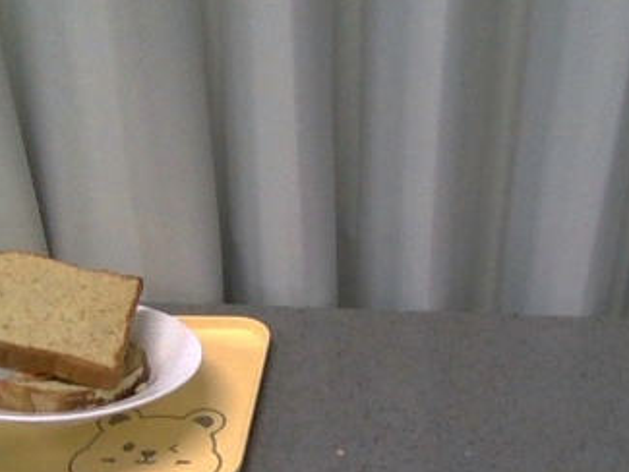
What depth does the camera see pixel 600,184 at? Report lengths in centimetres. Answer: 65.0 cm
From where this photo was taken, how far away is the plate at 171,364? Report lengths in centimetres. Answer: 55.2 cm
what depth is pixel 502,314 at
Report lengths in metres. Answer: 0.741 m
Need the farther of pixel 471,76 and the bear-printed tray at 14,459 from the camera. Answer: pixel 471,76
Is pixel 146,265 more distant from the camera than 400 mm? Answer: yes
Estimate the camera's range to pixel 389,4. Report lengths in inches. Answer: 25.2 in
